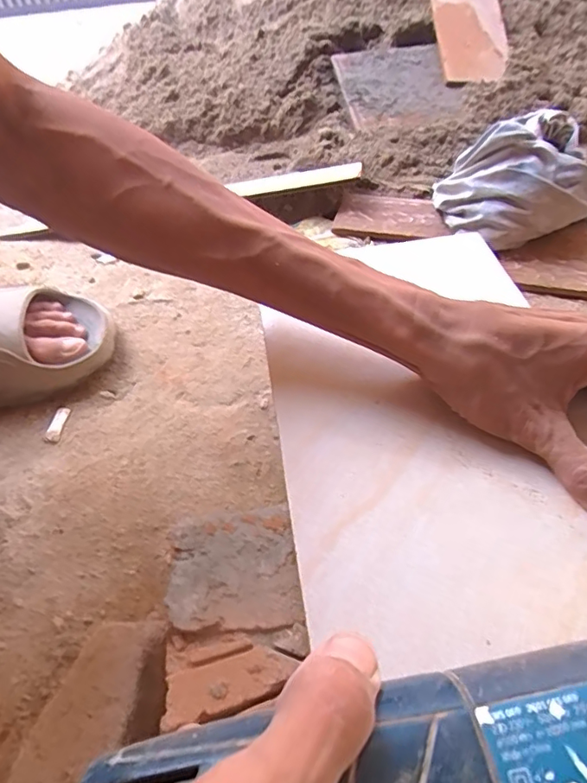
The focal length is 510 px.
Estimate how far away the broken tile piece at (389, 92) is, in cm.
78.4
